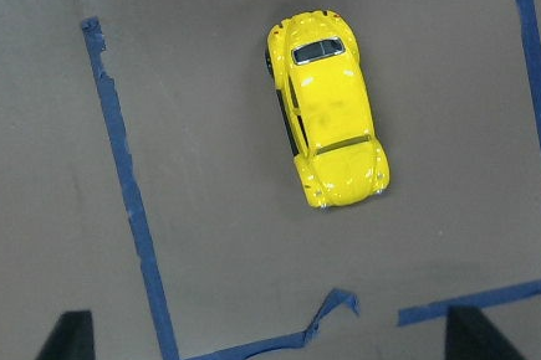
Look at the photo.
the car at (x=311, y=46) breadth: 45mm
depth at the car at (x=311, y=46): 295mm
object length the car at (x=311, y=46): 106mm
